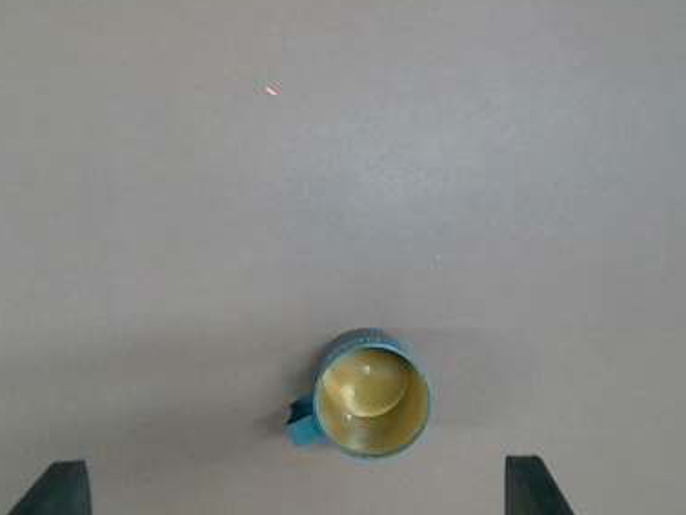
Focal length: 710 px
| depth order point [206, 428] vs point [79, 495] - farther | Point [206, 428] |
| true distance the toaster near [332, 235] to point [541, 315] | Not in this picture |
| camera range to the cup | 57.6 cm |
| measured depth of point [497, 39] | 57.2 cm |
